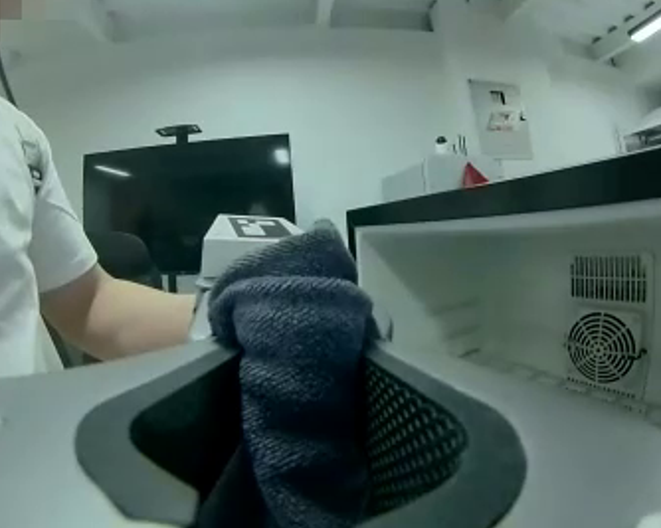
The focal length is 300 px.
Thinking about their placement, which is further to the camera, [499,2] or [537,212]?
[499,2]

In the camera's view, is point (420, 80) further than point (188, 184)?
Yes

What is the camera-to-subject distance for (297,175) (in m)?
1.858

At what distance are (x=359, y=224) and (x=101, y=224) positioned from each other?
5.663 feet

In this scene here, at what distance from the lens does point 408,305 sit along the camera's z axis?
38.5 cm

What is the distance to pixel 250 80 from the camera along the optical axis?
5.789 ft

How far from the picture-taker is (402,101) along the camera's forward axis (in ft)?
6.216

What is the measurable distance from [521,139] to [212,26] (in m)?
2.504

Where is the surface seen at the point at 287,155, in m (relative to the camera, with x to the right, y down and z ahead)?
(-0.222, -0.568, 1.481)

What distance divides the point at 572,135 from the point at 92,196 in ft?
12.053

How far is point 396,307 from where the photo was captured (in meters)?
0.379

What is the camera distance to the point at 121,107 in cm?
166.7

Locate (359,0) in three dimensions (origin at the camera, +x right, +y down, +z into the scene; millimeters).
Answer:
(263, -1993, 1731)

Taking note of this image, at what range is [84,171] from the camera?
4.528 ft

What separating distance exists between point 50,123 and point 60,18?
2.747ft

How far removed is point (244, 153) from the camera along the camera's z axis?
145.8 centimetres

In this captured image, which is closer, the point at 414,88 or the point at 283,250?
the point at 283,250

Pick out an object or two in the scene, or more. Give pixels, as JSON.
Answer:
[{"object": "fan grille", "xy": [608, 356]}, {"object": "cloth", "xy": [295, 426]}]
